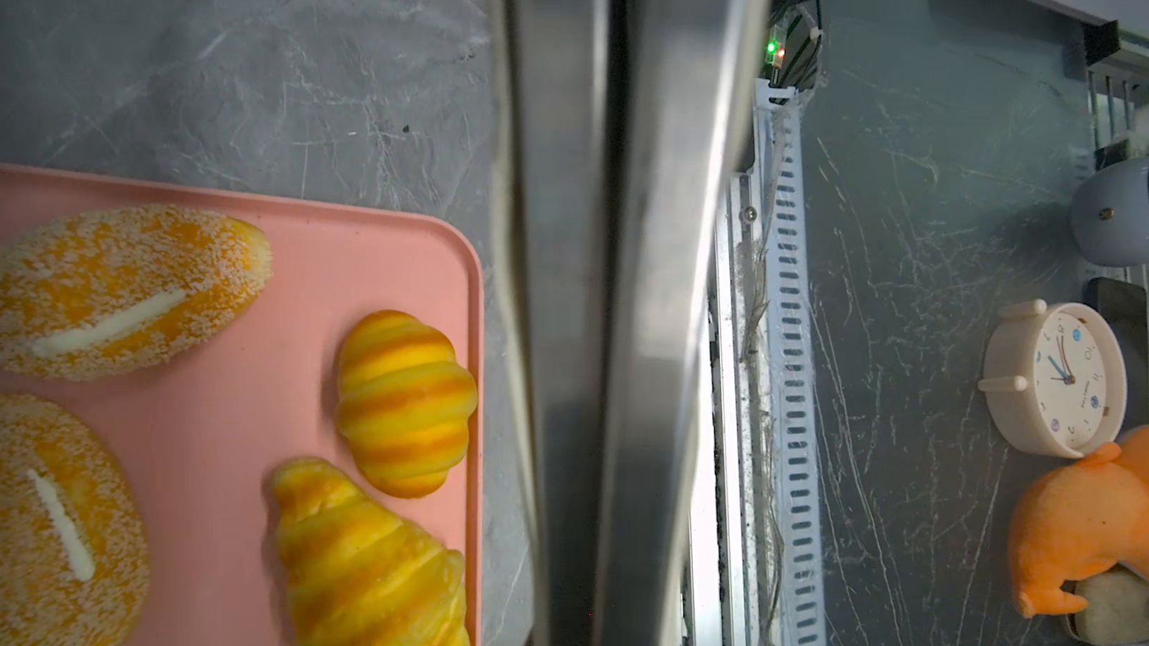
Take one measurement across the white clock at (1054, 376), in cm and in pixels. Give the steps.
Actual size: about 12.7 cm
Edge pixels: (1047, 456), (1061, 303)
Size in pixels = sqrt((1061 - 1047)^2 + (456 - 303)^2) = 154 px
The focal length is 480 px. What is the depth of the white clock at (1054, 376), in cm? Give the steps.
Distance = focal length * actual size / size in pixels = 480 * 12.7 / 154 = 39.6 cm
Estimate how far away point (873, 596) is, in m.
0.371
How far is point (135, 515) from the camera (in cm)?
21.2
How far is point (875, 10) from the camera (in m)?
0.410
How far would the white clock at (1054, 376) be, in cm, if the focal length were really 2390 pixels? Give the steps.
Distance = focal length * actual size / size in pixels = 2390 * 12.7 / 154 = 197.1 cm
